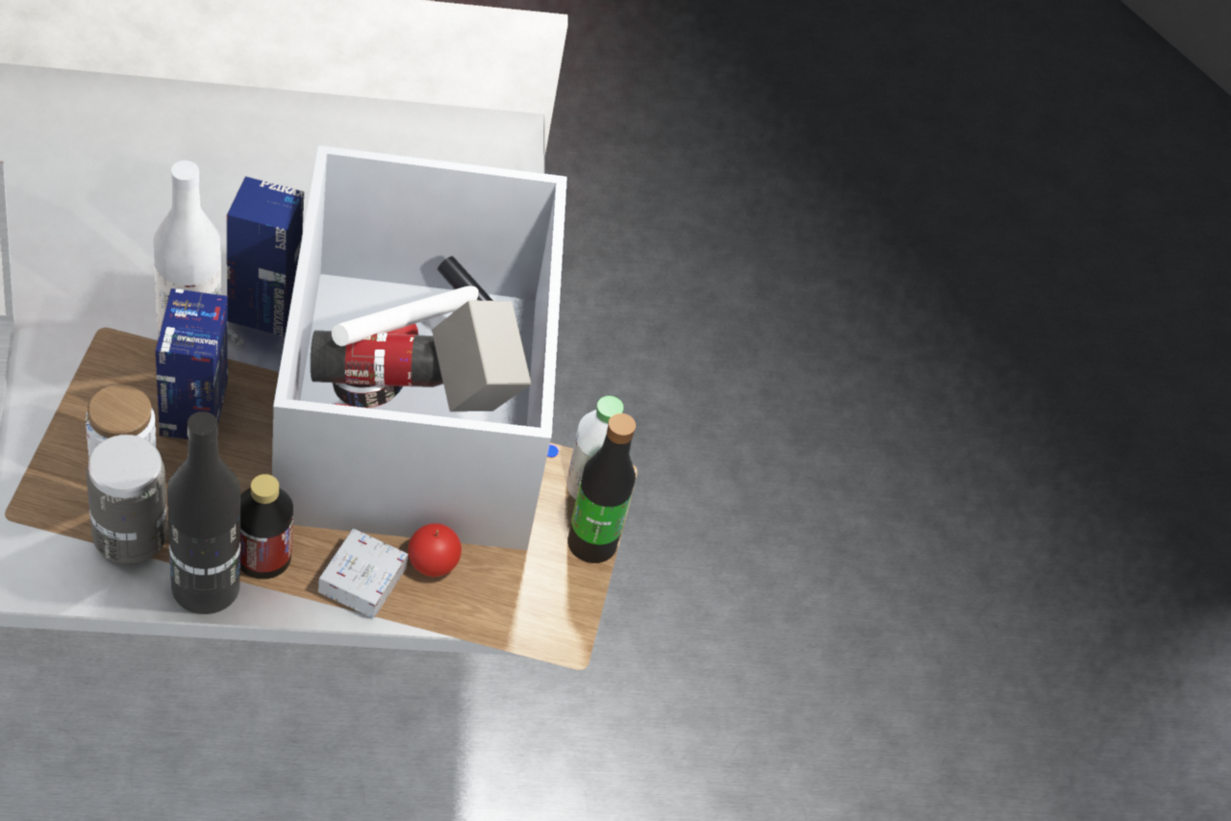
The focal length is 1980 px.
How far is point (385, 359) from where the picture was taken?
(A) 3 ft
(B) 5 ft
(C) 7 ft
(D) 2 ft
(C) 7 ft
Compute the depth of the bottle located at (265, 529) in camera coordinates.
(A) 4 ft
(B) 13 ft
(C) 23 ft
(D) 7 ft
(D) 7 ft
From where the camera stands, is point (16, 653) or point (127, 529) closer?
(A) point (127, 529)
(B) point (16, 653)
(A) point (127, 529)
